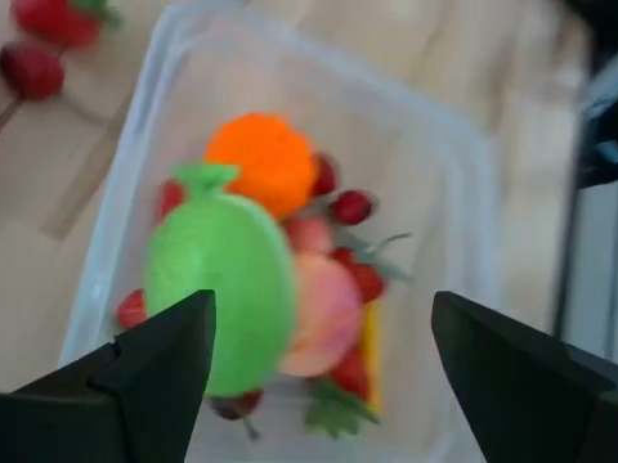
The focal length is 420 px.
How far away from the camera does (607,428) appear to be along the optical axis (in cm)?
5.7

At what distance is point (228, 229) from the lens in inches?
5.69

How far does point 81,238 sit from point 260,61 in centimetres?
13.9

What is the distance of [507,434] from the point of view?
0.256ft

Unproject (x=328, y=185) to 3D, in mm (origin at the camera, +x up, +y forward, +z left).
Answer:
(24, 218, -10)

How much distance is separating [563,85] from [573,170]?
87 mm

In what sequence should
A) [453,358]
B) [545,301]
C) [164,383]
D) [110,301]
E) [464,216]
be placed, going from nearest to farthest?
[164,383] → [453,358] → [110,301] → [464,216] → [545,301]

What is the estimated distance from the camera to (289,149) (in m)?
0.188

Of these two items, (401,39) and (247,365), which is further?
(401,39)

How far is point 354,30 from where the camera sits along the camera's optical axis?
282 mm

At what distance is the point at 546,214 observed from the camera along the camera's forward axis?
0.355 m

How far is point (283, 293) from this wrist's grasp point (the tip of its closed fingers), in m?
0.038

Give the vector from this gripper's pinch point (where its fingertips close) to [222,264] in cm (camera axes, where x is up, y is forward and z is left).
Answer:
(0.9, 3.1, 3.4)

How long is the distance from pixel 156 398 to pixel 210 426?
135 millimetres

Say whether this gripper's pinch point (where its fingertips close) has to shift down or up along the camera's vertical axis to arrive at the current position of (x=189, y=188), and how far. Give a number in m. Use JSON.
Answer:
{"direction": "up", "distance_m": 0.037}

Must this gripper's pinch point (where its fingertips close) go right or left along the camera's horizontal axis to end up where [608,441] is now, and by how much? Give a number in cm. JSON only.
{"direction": "right", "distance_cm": 3.6}

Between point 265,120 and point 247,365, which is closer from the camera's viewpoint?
point 247,365

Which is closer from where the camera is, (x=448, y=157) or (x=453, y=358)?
(x=453, y=358)

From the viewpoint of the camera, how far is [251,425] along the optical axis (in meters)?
0.196

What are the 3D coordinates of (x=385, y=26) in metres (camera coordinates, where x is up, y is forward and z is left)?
(0.146, 0.298, -0.054)

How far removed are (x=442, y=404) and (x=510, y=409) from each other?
0.661 ft

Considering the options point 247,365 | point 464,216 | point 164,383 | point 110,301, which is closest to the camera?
point 164,383

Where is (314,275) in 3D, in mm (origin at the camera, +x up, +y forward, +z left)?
(-19, 179, -2)

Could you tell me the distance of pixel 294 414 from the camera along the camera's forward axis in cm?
20.9

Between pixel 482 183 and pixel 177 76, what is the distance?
23.0cm

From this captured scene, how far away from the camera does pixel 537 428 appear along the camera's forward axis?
0.070m
